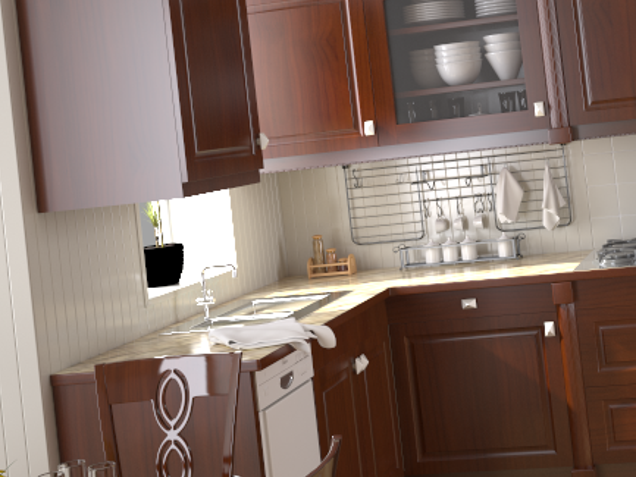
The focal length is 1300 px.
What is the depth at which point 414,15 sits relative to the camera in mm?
4698

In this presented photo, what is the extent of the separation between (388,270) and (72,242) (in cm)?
162

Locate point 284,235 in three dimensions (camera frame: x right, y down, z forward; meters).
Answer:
(-0.14, -0.02, 5.46)

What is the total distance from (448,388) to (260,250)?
0.99 metres

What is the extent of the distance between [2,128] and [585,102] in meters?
2.01

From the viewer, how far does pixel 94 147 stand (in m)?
3.66

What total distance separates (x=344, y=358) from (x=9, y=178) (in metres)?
1.23

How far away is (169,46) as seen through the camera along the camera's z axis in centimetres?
356

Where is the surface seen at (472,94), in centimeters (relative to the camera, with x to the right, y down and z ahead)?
(55, -52, 467)

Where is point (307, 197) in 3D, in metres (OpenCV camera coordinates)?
(-0.04, -0.17, 5.41)

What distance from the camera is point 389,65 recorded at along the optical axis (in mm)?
4752

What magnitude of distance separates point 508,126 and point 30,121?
173 centimetres

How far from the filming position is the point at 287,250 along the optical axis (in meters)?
5.46

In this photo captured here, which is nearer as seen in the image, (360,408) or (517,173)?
(360,408)

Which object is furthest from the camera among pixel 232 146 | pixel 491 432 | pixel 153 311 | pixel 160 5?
pixel 491 432

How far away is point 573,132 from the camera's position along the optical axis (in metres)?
4.57

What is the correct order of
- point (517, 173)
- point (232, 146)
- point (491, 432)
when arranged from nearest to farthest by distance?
point (232, 146)
point (491, 432)
point (517, 173)

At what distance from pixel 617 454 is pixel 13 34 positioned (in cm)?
244

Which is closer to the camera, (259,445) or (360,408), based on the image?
(259,445)

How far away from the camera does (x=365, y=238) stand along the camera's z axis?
5.34 meters

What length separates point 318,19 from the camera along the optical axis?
4819 millimetres

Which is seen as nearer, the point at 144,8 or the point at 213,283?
the point at 144,8

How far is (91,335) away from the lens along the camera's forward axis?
3.98 meters
